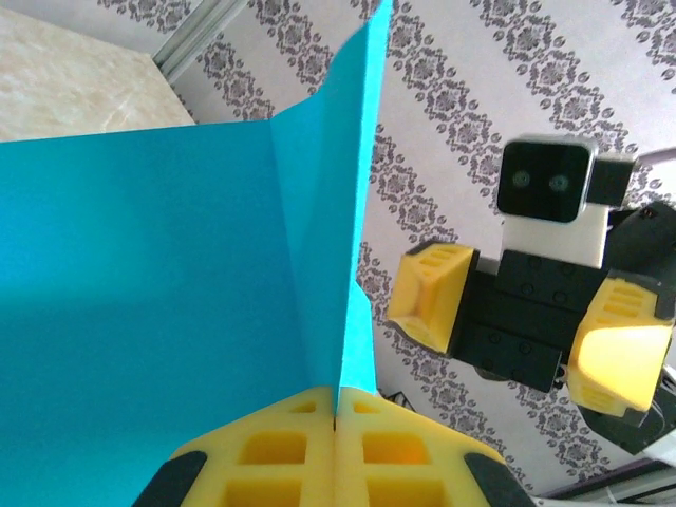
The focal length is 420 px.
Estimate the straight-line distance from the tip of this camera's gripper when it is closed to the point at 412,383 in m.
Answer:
0.693

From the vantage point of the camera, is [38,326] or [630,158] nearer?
[38,326]

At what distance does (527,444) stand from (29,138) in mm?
819

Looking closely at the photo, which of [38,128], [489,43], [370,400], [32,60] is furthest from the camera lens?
[489,43]

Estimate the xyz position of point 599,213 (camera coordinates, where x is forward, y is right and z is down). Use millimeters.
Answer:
(202, 132, -21)

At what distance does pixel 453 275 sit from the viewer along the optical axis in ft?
0.651

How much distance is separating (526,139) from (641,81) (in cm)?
50.4

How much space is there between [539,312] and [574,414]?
58.5 centimetres

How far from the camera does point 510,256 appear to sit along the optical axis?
224 mm

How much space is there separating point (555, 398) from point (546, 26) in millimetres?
568

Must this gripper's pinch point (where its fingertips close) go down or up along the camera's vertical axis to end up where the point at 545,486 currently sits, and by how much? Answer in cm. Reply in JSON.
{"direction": "down", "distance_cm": 35.7}

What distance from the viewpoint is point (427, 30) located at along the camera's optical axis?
62.3 cm

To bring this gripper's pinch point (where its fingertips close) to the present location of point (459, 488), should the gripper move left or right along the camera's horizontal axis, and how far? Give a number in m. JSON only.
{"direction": "right", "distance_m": 0.017}

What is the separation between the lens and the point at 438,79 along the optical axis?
0.631 m

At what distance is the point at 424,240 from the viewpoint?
68.6 centimetres

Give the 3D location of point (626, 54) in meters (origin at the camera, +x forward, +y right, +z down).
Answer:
(0.556, 0.400, -0.274)

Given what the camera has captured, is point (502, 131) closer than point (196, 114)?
Yes

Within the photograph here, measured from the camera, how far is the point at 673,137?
0.559m

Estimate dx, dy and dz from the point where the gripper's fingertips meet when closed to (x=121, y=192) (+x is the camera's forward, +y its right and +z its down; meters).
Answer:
(0.056, -0.076, -0.058)

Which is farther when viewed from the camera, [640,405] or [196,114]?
[196,114]

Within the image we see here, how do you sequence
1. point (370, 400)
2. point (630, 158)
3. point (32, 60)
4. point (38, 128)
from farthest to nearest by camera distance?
point (32, 60) → point (38, 128) → point (630, 158) → point (370, 400)

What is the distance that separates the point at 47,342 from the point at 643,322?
0.207 meters

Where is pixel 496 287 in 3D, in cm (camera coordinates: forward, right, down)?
(22.7, 9.1, 1.7)

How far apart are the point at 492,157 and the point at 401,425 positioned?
631 mm

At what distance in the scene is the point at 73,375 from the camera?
13.9 centimetres

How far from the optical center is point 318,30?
2.206 feet

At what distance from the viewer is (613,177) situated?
194mm
